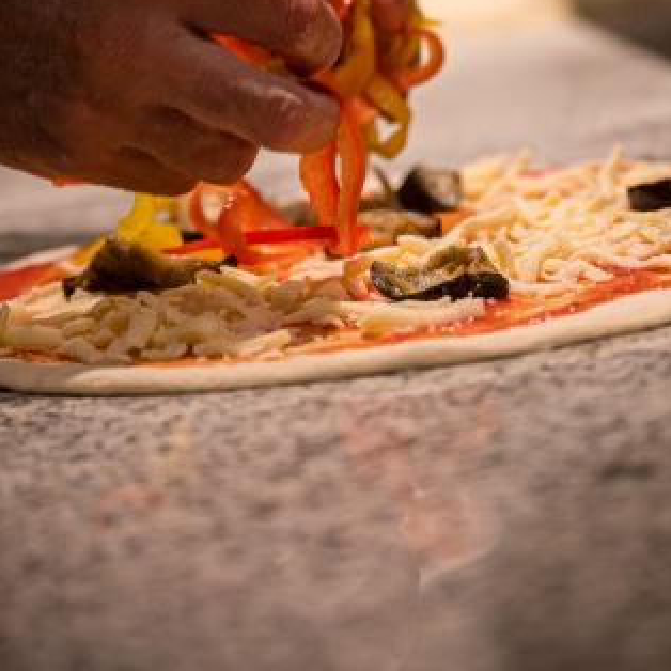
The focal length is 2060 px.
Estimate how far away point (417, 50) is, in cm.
72.0
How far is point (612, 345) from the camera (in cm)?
58.3
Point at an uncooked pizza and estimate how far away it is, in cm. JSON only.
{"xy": [387, 248], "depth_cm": 65.9}
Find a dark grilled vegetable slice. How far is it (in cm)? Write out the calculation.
Pixel: (135, 270)
Edge pixels: (65, 281), (219, 266)
Apparent span = sqrt((219 - 65)**2 + (281 - 266)**2) = 155 px
Physical span ~ 4.9 cm
Depth = focal length * physical span / apparent span = 2060 * 4.9 / 155 = 65.1 cm
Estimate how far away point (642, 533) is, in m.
0.487
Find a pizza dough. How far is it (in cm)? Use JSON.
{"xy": [437, 345], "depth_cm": 58.3}
